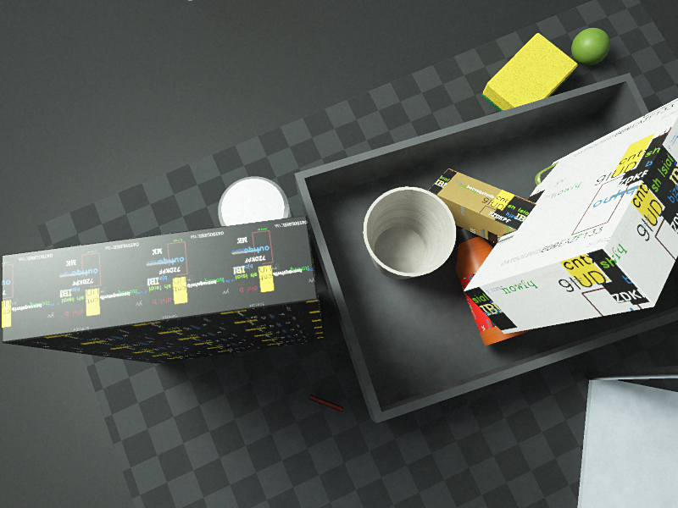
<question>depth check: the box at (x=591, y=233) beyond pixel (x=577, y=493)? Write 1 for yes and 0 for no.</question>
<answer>0</answer>
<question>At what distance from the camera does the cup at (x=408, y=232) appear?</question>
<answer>642 millimetres or so.</answer>
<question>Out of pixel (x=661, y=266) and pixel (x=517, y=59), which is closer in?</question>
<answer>Pixel (x=661, y=266), I think.</answer>
